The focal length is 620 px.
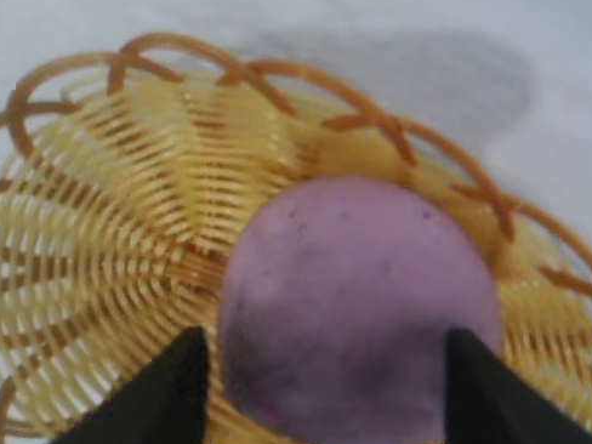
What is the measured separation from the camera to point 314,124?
0.128 m

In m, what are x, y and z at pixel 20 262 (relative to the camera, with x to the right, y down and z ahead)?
(-0.062, 0.009, 0.146)

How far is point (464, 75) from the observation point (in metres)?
0.160

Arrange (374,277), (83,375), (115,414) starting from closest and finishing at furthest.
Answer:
(115,414) < (374,277) < (83,375)

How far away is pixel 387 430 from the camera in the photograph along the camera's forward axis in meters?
0.119

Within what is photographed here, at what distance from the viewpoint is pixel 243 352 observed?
121 mm

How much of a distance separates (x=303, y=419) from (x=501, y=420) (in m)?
0.042

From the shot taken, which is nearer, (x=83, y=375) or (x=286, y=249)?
(x=286, y=249)

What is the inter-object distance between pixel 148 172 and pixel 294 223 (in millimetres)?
43

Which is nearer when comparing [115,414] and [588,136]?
[115,414]

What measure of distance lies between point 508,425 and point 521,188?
0.286 feet

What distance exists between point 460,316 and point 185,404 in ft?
0.177

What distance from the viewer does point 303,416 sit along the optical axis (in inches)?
4.70

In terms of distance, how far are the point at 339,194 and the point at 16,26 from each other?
10.8cm

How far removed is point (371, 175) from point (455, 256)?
2.5 cm

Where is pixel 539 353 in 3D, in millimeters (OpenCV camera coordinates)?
(55, 30, 140)

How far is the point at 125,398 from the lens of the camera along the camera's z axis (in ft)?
0.308

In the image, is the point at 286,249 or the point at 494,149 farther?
the point at 494,149

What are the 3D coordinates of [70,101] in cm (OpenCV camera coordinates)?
(-4.7, -2.6, 13.5)

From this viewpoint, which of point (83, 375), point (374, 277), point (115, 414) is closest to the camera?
point (115, 414)

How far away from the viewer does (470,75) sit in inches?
6.28

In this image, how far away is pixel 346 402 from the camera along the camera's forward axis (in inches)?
4.64

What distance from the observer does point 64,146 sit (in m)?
0.140
